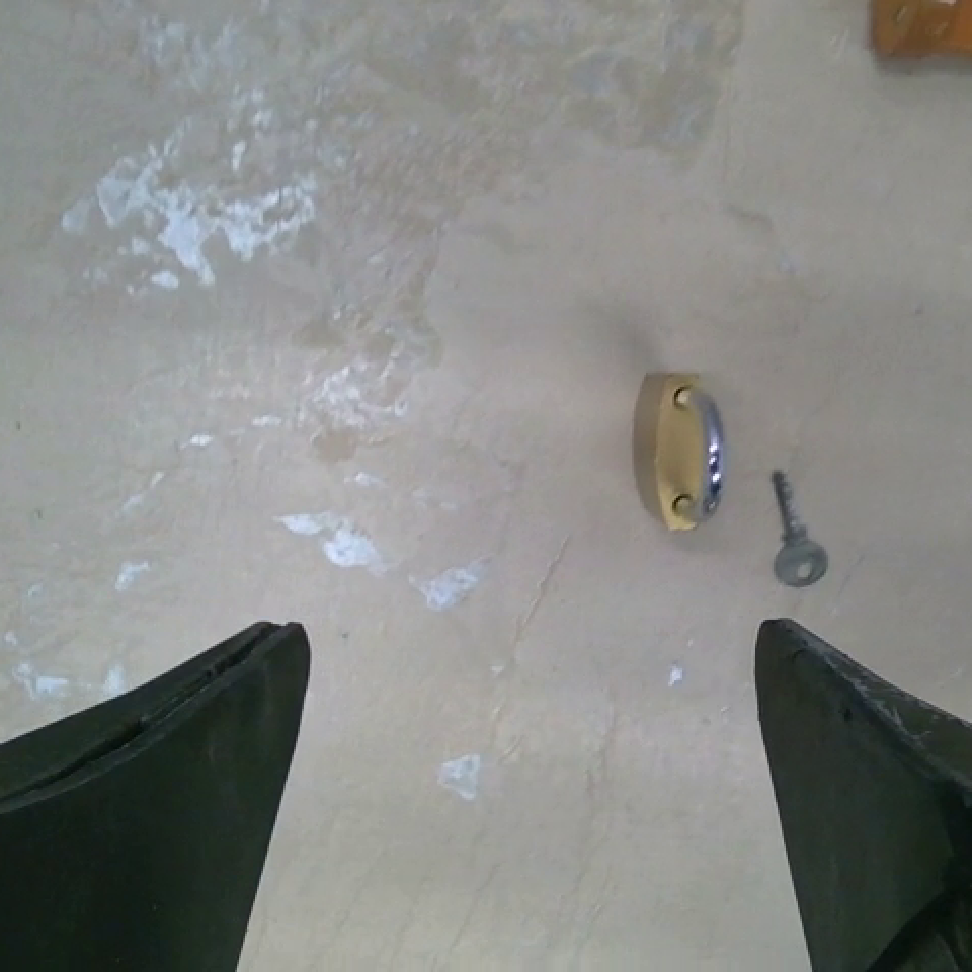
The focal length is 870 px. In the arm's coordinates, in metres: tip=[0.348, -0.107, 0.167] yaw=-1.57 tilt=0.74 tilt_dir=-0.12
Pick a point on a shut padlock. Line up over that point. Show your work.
Shut padlock: at (677, 452)
Going straight down, the gripper lands at: (500, 524)
Gap right in the image: about 0.052 m
Gap up in the image: about 0.027 m
Image right, in the arm's axes = (cos(yaw), sin(yaw)) = (cos(-1.57), sin(-1.57)) = (0.001, -1.000)
Image up, in the arm's axes = (-sin(yaw), cos(yaw)) = (1.000, 0.001)
Move = gap right * image right + gap up * image up = 0.052 * (0.001, -1.000) + 0.027 * (1.000, 0.001) = (0.027, -0.052) m
Target = tip + move = (0.348, -0.107) + (0.027, -0.052) = (0.375, -0.159) m
Length of the move = sqrt(0.027^2 + (-0.052)^2) = 0.059 m
Lined up before the move (within 0.02 m)? 0.059 >= 0.02, so no
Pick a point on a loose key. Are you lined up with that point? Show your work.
Loose key: at (792, 535)
Going straight down, the gripper lands at: (500, 524)
Gap right in the image: about 0.105 m
Gap up in the image: about -0.005 m
Image right, in the arm's axes = (cos(yaw), sin(yaw)) = (cos(-1.57), sin(-1.57)) = (0.001, -1.000)
Image up, in the arm's axes = (-sin(yaw), cos(yaw)) = (1.000, 0.001)
Move = gap right * image right + gap up * image up = 0.105 * (0.001, -1.000) + (-0.005) * (1.000, 0.001) = (-0.005, -0.105) m
Target = tip + move = (0.348, -0.107) + (-0.005, -0.105) = (0.343, -0.212) m
Length of the move = sqrt((-0.005)^2 + (-0.105)^2) = 0.105 m
Lined up (within 0.02 m)? 0.105 >= 0.02, so no
